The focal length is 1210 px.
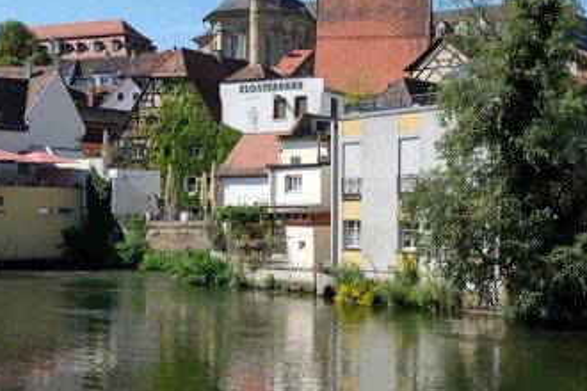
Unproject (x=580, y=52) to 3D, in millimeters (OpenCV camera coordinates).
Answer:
(7544, -3754, 32636)

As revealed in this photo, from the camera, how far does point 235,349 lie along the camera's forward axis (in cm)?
2693

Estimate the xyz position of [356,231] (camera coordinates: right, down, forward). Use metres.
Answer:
(2.10, 1.23, 40.77)

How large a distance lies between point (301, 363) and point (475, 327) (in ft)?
25.9

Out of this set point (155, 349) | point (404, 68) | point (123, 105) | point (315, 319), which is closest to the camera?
point (155, 349)

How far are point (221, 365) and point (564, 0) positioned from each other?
1428 centimetres

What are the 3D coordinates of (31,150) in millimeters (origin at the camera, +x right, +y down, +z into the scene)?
(-13126, -2276, 59966)

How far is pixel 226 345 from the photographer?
2758cm

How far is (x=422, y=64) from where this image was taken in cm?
5964

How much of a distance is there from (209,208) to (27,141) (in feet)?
34.9

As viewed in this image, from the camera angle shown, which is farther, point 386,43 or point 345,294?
point 386,43

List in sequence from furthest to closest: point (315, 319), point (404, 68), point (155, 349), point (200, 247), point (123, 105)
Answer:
1. point (123, 105)
2. point (404, 68)
3. point (200, 247)
4. point (315, 319)
5. point (155, 349)

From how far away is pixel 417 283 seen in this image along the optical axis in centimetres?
3672

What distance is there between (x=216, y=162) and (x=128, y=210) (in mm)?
5496

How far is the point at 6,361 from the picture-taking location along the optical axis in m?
24.2

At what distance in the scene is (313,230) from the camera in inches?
1705

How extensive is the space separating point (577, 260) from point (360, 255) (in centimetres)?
1092

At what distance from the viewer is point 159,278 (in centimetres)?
4995

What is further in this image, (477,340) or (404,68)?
(404,68)

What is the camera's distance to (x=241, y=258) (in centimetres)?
4547

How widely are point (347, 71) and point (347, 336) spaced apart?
37.7m

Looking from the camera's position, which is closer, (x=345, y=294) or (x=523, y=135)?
(x=523, y=135)

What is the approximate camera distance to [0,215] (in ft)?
178
